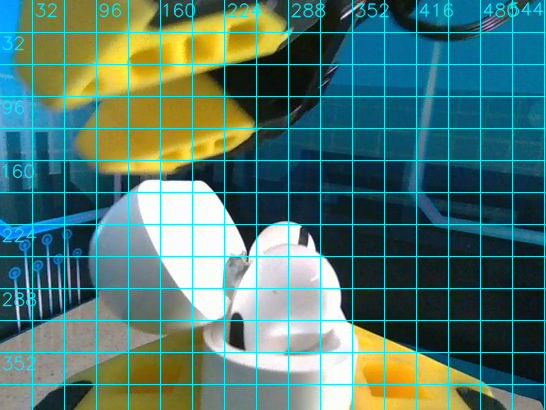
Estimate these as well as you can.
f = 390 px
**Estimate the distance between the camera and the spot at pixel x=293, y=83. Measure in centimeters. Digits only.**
15

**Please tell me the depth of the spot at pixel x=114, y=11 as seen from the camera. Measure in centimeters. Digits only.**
7

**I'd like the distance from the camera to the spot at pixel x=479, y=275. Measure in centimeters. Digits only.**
59

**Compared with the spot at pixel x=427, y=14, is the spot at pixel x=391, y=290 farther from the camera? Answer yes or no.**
Yes

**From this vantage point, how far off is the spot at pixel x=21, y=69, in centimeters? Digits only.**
9

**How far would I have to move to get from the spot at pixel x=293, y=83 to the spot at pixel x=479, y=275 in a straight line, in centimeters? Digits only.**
56

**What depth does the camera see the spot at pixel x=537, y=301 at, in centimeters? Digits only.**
56

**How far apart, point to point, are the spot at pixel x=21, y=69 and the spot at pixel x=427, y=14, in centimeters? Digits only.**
59

